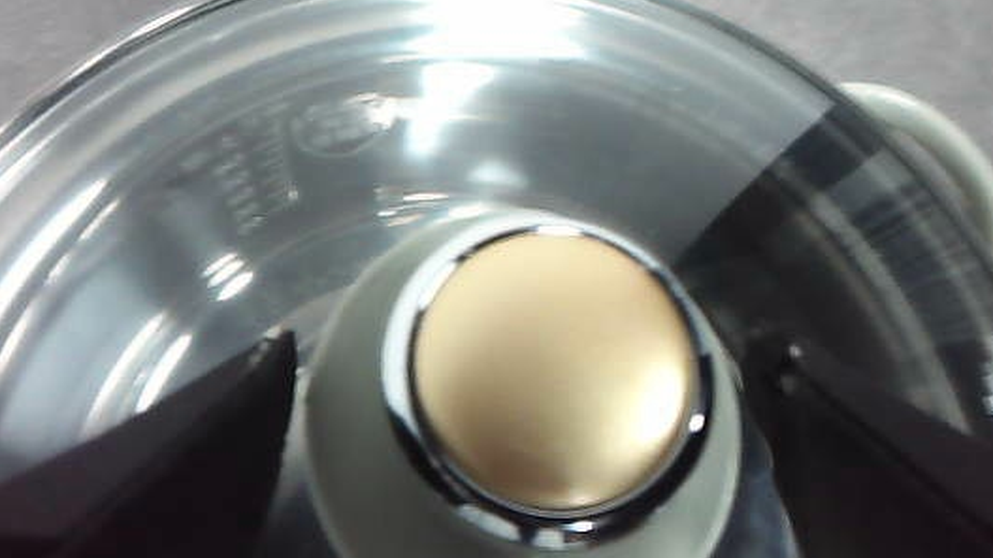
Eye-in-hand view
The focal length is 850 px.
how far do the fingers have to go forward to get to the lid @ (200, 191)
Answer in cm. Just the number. 8.6
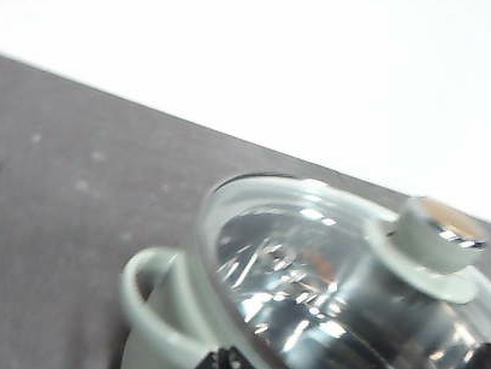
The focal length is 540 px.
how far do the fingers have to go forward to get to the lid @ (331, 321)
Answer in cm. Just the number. 25.7
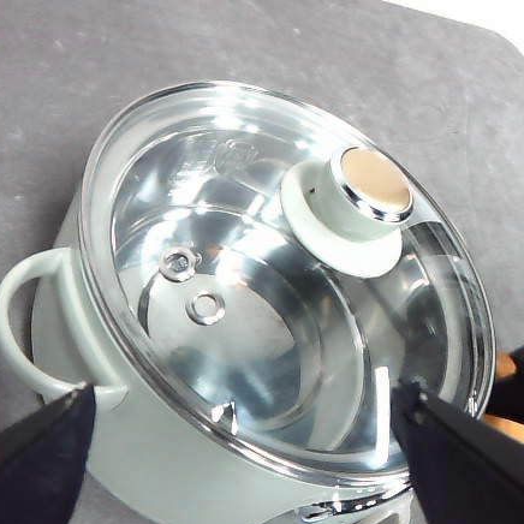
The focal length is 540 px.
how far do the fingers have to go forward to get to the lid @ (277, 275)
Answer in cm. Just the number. 27.2
